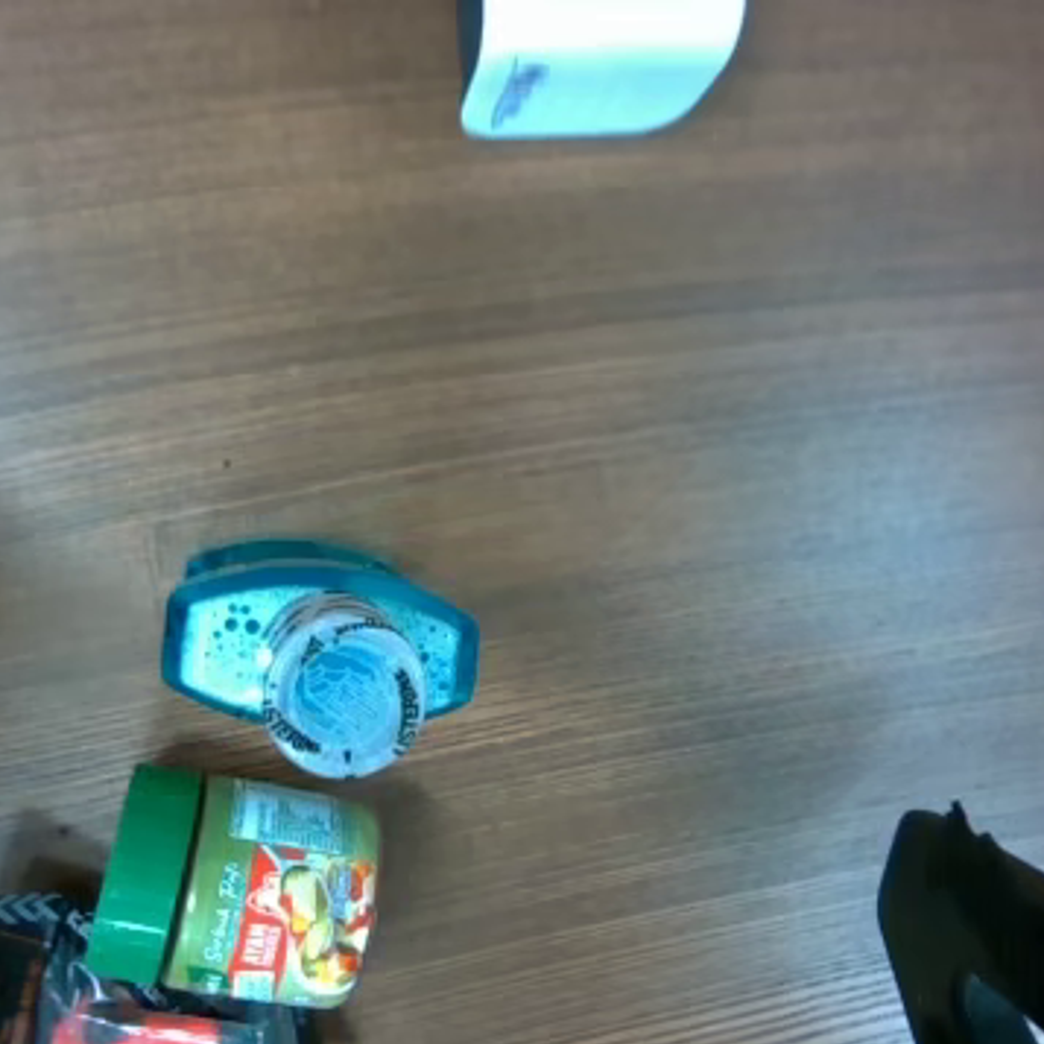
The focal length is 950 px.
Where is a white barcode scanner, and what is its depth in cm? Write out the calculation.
Position in the image: (580, 68)
Edge pixels: (466, 70), (720, 70)
Size in pixels = 720 − 466 = 254 px
Real size ≈ 8.8 cm
Distance from the camera = focal length × real size / size in pixels = 950 × 8.8 / 254 = 32.9 cm
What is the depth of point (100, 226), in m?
0.333
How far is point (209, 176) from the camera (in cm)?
33.9
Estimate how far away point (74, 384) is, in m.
0.333
